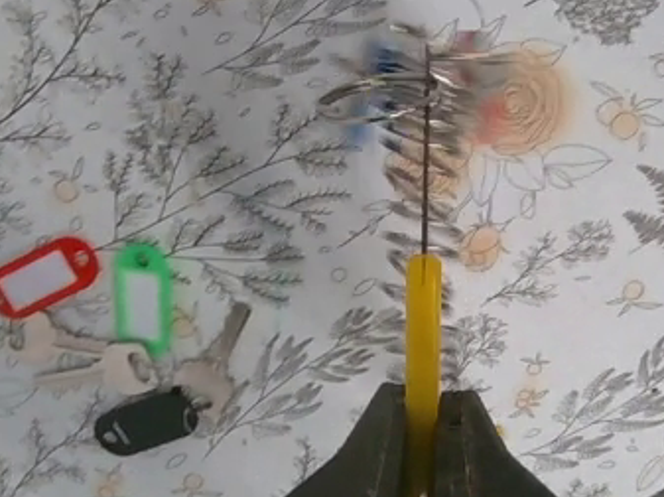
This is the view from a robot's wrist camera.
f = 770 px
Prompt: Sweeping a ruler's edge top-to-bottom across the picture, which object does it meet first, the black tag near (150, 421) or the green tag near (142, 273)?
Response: the green tag

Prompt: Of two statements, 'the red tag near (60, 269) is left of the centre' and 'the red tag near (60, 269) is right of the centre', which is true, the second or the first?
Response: the first

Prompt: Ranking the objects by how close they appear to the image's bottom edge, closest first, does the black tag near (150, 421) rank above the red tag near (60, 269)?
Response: yes

